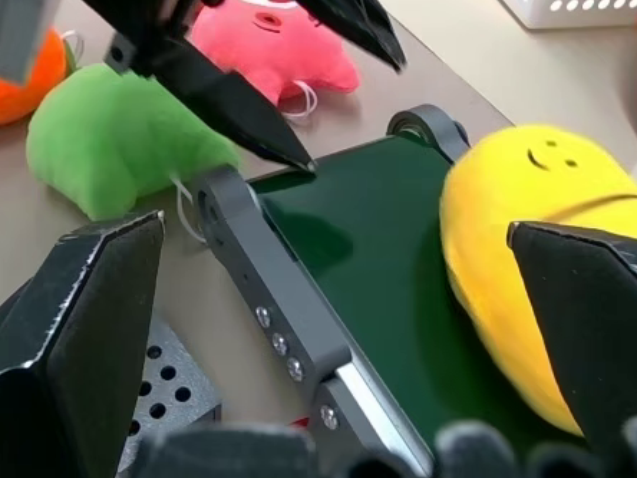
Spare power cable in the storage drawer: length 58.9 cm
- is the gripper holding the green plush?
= No, it's lying on the table
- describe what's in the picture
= Black gripper jaws are over a small conveyor with a dark green belt and a smiling yellow plush on it, with green, pink and orange soft toys on the table beyond.
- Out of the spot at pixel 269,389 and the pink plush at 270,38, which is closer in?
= spot at pixel 269,389
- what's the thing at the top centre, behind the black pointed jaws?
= A pink plush toy
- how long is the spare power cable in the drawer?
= The spare power cable is 58.9 cm long.
